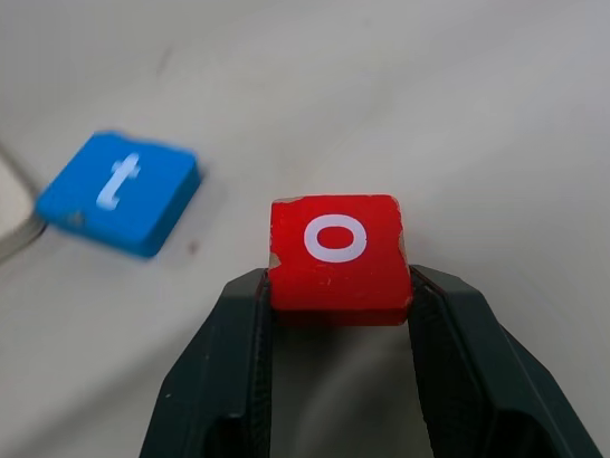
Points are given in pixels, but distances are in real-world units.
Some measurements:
**For the log: distance between the point at <209, 381> and the point at <337, 197>? Roughly is fine. Don't use digits.**
Fifty-five millimetres

**depth of the point at <589, 437>
Roughly is fine. Don't use digits.**
Fifty-seven millimetres

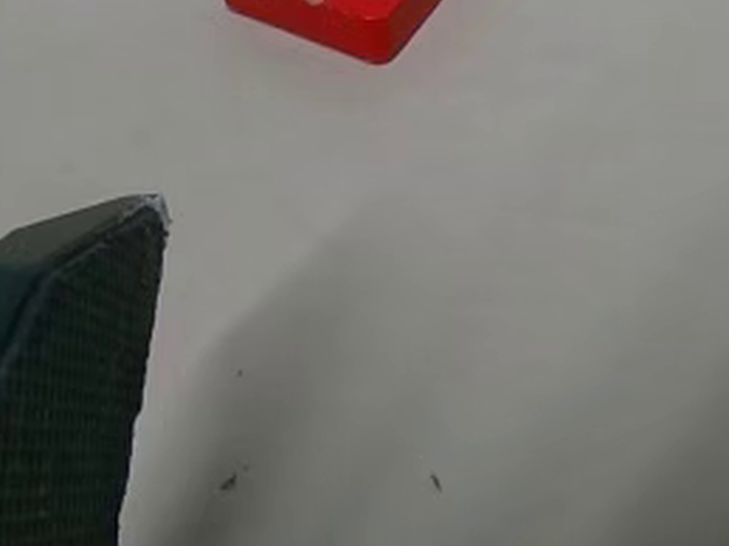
**For the log: distance between the point at <235, 156> and the point at <116, 471>? Roughly is fine. Don't use digits.**
Sixty-two millimetres

**depth of the point at <57, 181>
Roughly is fine. Don't use digits.**
One hundred forty-four millimetres

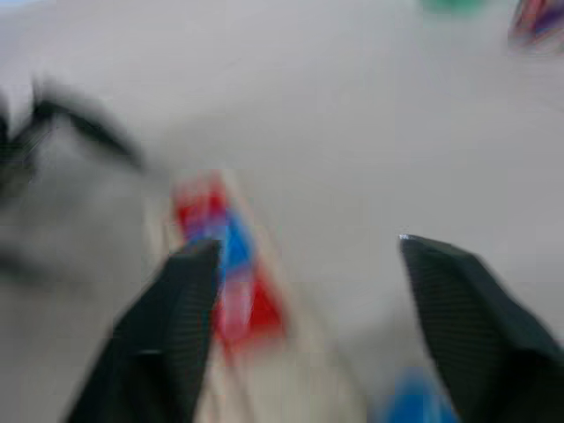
**For the log: distance between the point at <248, 249> and the point at <249, 189>? Roughly is fine. Don't use digits.**
Forty-four millimetres

**depth of the point at <248, 249>
Roughly is fine. Don't use digits.**
One hundred eighty millimetres

